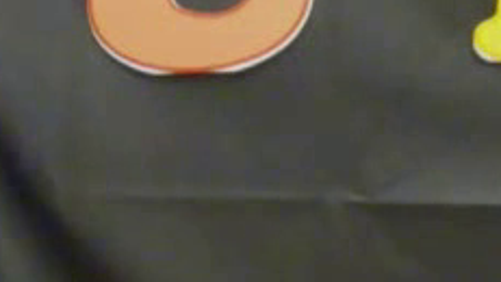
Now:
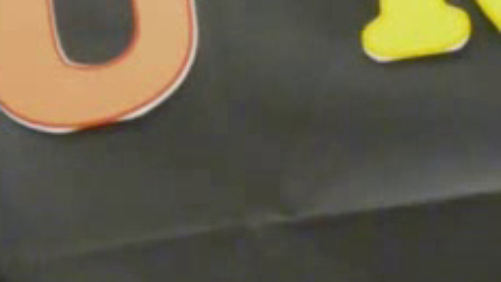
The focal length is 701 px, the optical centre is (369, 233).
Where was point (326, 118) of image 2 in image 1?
[422, 106]
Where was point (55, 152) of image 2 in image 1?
[142, 92]
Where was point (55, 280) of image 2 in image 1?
[110, 225]
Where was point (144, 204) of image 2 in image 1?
[222, 162]
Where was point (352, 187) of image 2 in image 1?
[437, 178]
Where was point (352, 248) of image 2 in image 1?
[423, 239]
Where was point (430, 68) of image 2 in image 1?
out of view
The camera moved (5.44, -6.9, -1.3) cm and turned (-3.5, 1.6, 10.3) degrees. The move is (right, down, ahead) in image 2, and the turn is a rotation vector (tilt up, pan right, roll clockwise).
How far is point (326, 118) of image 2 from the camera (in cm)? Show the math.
Match in image 1: (422, 106)
Lens distortion: too large to triangulate
Depth by eye ≈ 76.0 cm
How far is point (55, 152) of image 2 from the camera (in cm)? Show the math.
Match in image 1: (142, 92)
Lens distortion: too large to triangulate
Depth by eye ≈ 76.2 cm
